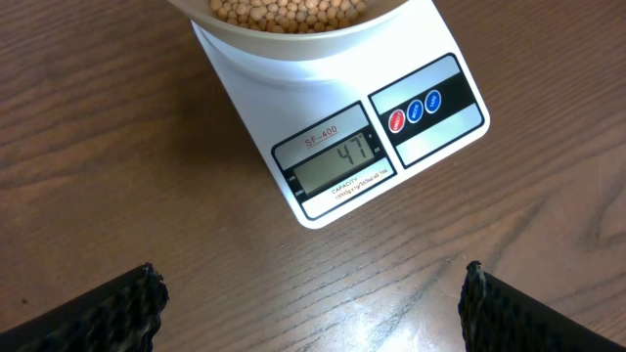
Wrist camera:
The axial distance from the jaws to the bowl seen at (x=292, y=44) is 7.5 centimetres.
Measured sideways from the fingers, the position of the bowl seen at (x=292, y=44) is 0.9 centimetres to the left.
The scale seen at (x=323, y=108) appears at a camera distance of 21.2 centimetres.
The lateral and vertical move bringing the gripper in line with the scale seen at (x=323, y=108) is 0.6 centimetres to the right and 2.0 centimetres up.
In the eye-in-hand camera, the up/down gap between the gripper's aim and the bowl seen at (x=292, y=44) is 6.3 centimetres up.
